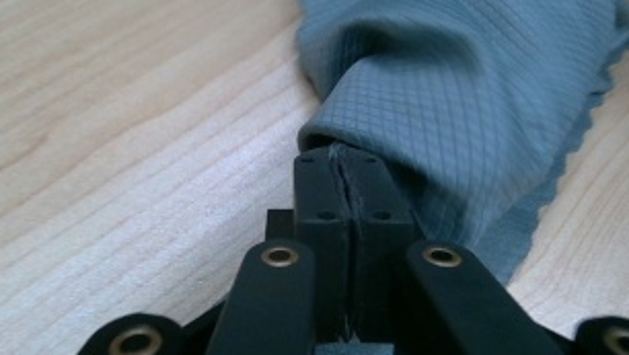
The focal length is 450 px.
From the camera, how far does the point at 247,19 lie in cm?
18.0

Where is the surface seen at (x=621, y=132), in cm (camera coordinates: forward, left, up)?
(17.4, -11.6, 1.7)

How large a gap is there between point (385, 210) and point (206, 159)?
83 millimetres

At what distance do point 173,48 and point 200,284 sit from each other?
0.093m

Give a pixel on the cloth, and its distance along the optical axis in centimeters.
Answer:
(459,46), 11.5 centimeters

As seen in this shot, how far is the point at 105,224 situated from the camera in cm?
13.3

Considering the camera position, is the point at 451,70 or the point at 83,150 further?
the point at 83,150

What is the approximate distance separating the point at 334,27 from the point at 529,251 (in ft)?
0.312

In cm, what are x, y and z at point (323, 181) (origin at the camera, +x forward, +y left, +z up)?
(9.1, -0.2, -0.1)

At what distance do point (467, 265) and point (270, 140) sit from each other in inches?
3.73

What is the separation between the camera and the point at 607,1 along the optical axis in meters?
0.162

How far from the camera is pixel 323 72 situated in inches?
6.01

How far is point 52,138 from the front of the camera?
14.4cm

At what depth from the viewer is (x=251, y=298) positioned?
2.48 inches

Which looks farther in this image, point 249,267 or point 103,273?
point 103,273

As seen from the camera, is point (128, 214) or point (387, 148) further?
point (128, 214)

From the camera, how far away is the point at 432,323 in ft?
0.208

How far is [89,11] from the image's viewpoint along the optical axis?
173 mm
